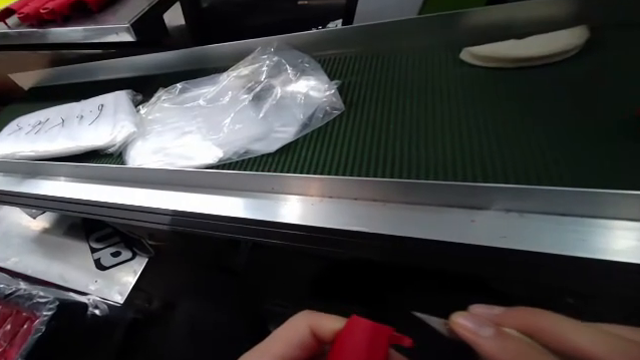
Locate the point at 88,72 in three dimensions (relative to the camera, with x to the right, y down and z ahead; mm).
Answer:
(-447, -291, 537)

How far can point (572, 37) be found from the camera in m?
0.419

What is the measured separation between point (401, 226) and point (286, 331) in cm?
15.2

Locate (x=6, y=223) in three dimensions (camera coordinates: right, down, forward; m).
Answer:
(-0.679, 0.124, 0.522)

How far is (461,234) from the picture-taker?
270 millimetres

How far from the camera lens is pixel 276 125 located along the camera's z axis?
0.384m

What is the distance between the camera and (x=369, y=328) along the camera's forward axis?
0.143 metres

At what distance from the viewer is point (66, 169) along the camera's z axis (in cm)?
31.5

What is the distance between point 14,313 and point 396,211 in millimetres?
588

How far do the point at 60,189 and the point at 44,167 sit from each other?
4.3 cm

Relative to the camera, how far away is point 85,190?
0.340m

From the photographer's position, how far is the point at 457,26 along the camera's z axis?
465 millimetres

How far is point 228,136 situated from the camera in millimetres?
353

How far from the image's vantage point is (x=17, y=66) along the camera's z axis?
1.881 feet

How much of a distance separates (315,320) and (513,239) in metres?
0.169

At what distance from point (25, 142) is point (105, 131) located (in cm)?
11.6

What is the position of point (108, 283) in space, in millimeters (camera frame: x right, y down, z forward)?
(-364, 246, 472)

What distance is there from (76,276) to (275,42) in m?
0.600
